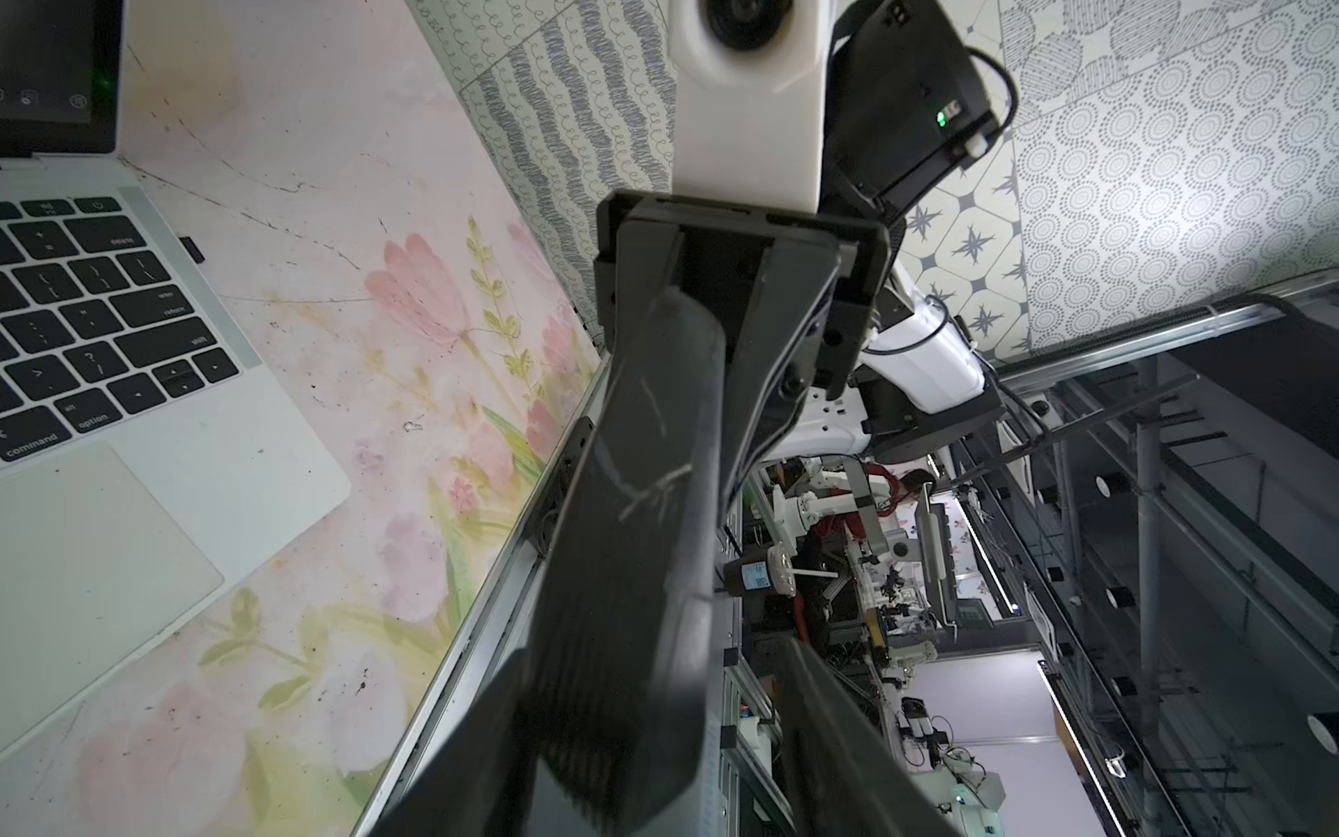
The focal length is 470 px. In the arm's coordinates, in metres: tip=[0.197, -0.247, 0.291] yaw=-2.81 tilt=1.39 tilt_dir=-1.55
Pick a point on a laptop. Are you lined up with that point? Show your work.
Laptop: at (238, 450)
Going straight down, the gripper lands at: (103, 780)
Gap right in the image ≈ -0.032 m (measured in the arm's xy plane; from this camera angle, the point appears right of the landing spot)
Gap up in the image ≈ 0.140 m
Image right, in the arm's axes = (cos(yaw), sin(yaw)) = (cos(-2.81), sin(-2.81)) = (-0.946, -0.326)
Image up, in the arm's axes = (-sin(yaw), cos(yaw)) = (0.326, -0.946)
Move = gap right × image right + gap up × image up = -0.032 × (-0.946, -0.326) + 0.140 × (0.326, -0.946) = (0.076, -0.122) m
Target = tip + move = (0.197, -0.247) + (0.076, -0.122) = (0.273, -0.369) m
Length of the move = √(0.076² + (-0.122)²) = 0.144 m
Lined up (within 0.02 m)? 0.144 ≥ 0.02, so no
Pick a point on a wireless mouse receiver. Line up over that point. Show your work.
Wireless mouse receiver: at (191, 249)
Going straight down, the gripper lands at: (103, 780)
Gap right in the image ≈ -0.110 m (measured in the arm's xy plane; from this camera angle, the point appears right of the landing spot)
Gap up in the image ≈ 0.227 m
Image right, in the arm's axes = (cos(yaw), sin(yaw)) = (cos(-2.81), sin(-2.81)) = (-0.946, -0.326)
Image up, in the arm's axes = (-sin(yaw), cos(yaw)) = (0.326, -0.946)
Move = gap right × image right + gap up × image up = -0.110 × (-0.946, -0.326) + 0.227 × (0.326, -0.946) = (0.178, -0.179) m
Target = tip + move = (0.197, -0.247) + (0.178, -0.179) = (0.375, -0.426) m
Length of the move = √(0.178² + (-0.179)²) = 0.252 m
Lined up before the move (within 0.02 m)? 0.252 ≥ 0.02, so no
